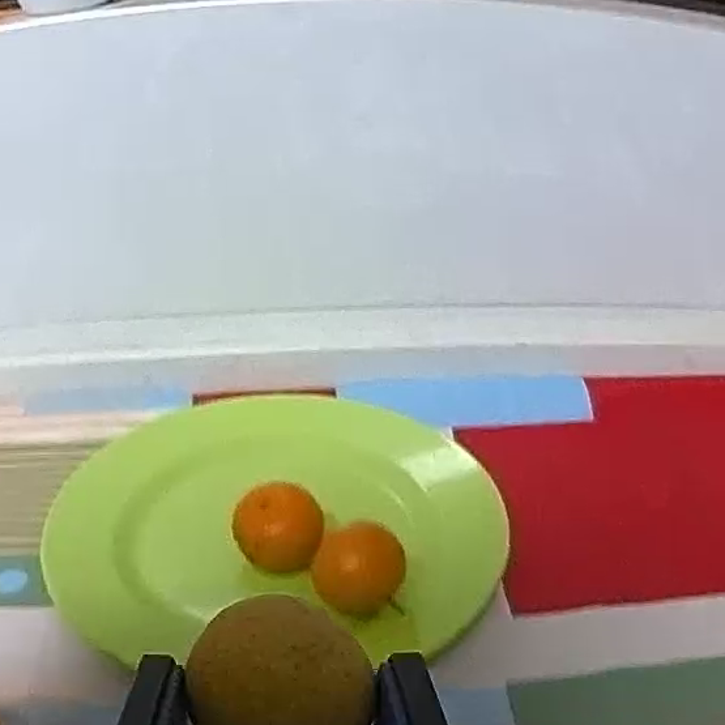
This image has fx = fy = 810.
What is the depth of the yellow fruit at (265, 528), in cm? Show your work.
Actual size ≈ 4.1 cm
Opposite edges: (231, 528), (323, 528)
Apparent size = 323 - 231 = 92 px
Distance from the camera = focal length · actual size / apparent size = 810 · 4.1 / 92 = 36.1 cm
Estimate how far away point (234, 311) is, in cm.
47.7
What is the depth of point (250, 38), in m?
0.39
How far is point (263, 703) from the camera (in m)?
0.11
